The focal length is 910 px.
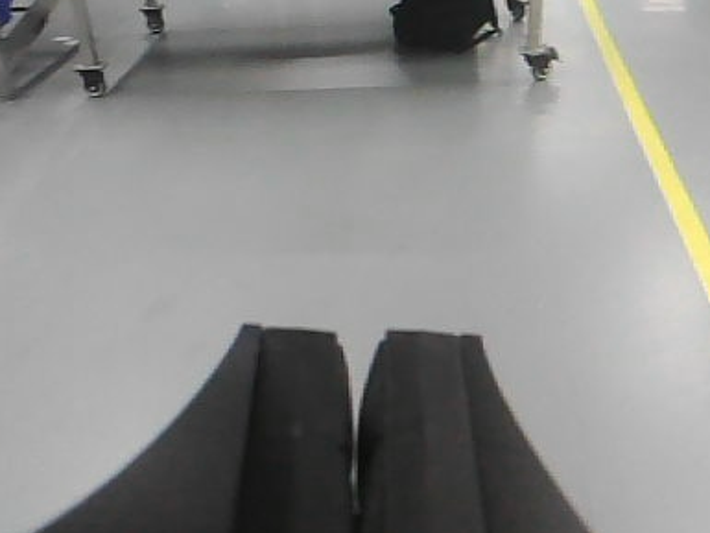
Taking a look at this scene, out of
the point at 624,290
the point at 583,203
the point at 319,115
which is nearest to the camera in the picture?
the point at 624,290

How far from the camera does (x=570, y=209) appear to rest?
202.7cm

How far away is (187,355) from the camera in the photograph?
5.396 feet

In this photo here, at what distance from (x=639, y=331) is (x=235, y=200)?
96.9 centimetres

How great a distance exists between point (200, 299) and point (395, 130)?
87.7 centimetres

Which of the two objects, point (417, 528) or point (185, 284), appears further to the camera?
point (185, 284)

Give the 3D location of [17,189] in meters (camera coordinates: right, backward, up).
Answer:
(-0.846, -2.264, 0.195)

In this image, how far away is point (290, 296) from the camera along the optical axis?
70.24 inches

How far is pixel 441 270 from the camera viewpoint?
6.022ft

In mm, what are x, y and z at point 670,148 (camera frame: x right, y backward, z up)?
(779, -2264, 294)

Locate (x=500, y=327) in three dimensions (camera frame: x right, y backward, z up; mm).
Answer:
(263, -1669, -109)

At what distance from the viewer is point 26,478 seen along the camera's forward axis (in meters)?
1.413

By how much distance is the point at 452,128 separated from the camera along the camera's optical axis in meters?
2.426

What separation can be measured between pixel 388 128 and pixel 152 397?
3.800 feet

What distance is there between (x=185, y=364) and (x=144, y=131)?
3.570ft

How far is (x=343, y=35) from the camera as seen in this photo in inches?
124.49

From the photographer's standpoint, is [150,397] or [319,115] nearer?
[150,397]

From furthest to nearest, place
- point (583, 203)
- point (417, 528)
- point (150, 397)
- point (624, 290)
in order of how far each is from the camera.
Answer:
point (583, 203), point (624, 290), point (150, 397), point (417, 528)

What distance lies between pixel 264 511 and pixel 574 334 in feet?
5.270

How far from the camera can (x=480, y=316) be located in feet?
5.575

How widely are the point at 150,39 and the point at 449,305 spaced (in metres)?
1.993

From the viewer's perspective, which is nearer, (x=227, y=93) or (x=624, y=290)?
(x=624, y=290)

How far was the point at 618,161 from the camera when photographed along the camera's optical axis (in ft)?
7.266
